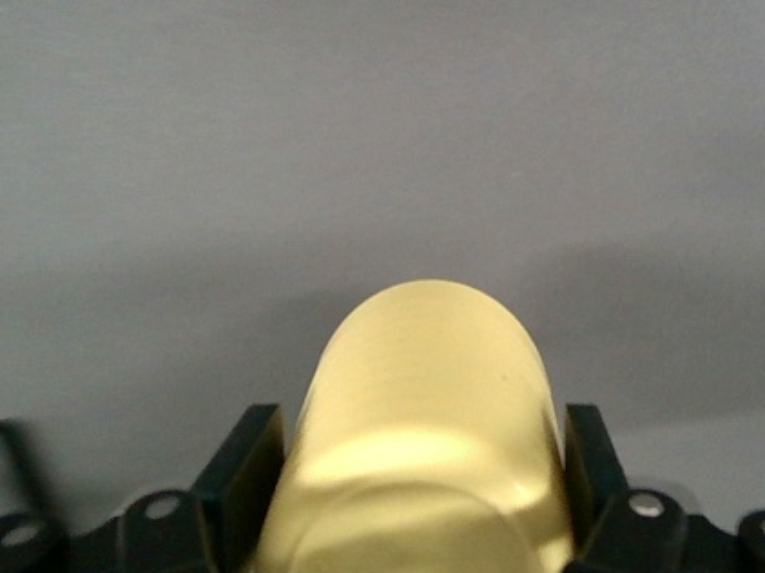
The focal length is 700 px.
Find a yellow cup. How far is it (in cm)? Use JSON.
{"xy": [419, 508], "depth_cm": 11.9}
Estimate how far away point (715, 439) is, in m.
0.311
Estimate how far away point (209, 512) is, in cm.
11.9
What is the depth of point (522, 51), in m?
0.284
